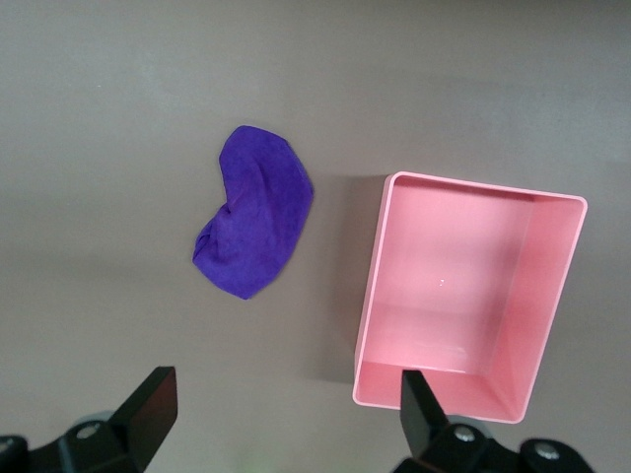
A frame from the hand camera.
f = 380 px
Quick one: depth of point 34,253 (inches)?
23.1
What's the distance to point 4,328 from the camera position (inches)?
24.4
Estimate how far point 228,139 lies from point 91,302 in the physical scene. Answer in inches.
13.5
How far does the camera sit from point 343,234 (inches)?
22.4
